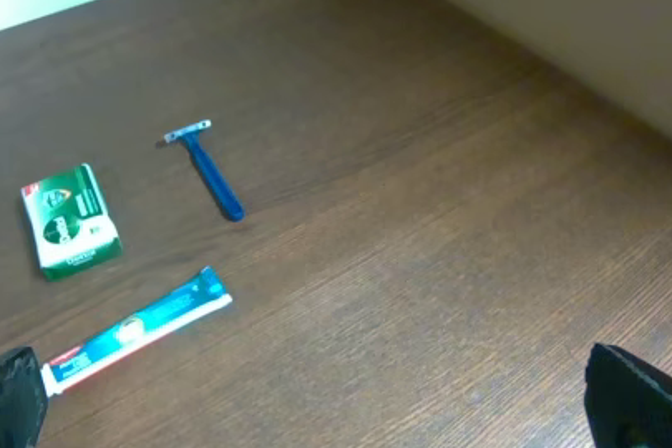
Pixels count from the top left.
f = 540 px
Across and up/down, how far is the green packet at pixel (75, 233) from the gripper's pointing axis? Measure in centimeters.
left by 17.0 centimeters, down by 13.1 centimeters
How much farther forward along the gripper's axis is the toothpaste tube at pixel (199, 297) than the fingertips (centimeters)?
~24.2 centimeters
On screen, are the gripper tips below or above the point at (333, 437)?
above
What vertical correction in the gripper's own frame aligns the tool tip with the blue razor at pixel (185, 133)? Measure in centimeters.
down by 9.6 centimeters
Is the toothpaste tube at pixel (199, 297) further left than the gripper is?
yes
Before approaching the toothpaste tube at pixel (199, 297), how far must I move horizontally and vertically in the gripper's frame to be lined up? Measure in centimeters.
left by 7.3 centimeters, down by 16.4 centimeters
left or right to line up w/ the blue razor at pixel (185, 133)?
left
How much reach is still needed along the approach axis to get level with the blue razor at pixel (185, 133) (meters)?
~0.399 meters
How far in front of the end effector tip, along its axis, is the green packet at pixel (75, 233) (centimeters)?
~27.7 centimeters
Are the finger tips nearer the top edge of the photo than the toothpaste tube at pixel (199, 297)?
no
